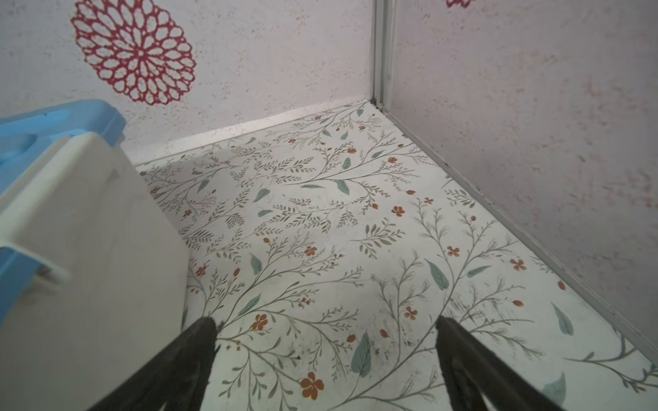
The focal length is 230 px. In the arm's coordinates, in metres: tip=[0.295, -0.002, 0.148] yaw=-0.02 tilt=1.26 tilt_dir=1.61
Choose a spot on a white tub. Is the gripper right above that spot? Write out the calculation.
White tub: at (89, 249)
Spot straight below the gripper: (350, 390)
Offset right in the image: about -0.159 m
Offset up in the image: about 0.056 m
Image right, in the arm's axes = (cos(yaw), sin(yaw)) = (cos(-0.02), sin(-0.02)) = (1.000, -0.020)
Image up, in the arm's axes = (-sin(yaw), cos(yaw)) = (0.020, 1.000)
Move = offset right * image right + offset up * image up = -0.159 * (1.000, -0.020) + 0.056 * (0.020, 1.000) = (-0.158, 0.059) m
Goal = tip + move = (0.295, -0.002) + (-0.158, 0.059) = (0.137, 0.057) m
Distance to move = sqrt((-0.158)^2 + 0.059^2) = 0.169 m
Lined up (within 0.02 m)? 0.169 >= 0.02, so no
